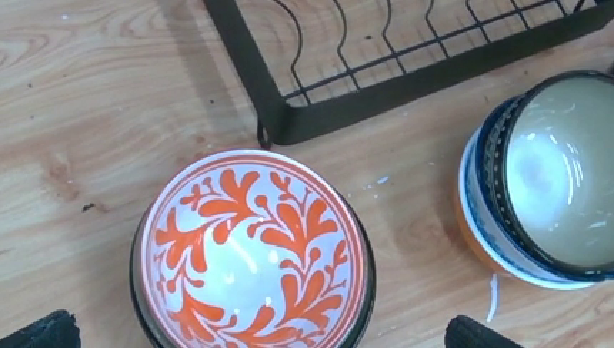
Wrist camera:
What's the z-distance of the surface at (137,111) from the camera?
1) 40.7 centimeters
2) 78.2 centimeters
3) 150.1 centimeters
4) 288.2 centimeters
1
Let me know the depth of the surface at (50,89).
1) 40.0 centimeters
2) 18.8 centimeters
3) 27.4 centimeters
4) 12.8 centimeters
1
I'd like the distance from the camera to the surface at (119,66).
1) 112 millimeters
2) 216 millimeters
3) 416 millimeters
3
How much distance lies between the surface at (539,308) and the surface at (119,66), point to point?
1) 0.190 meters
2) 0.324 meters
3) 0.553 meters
2
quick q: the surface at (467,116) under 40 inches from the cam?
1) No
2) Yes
2
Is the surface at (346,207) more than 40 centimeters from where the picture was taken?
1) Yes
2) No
2
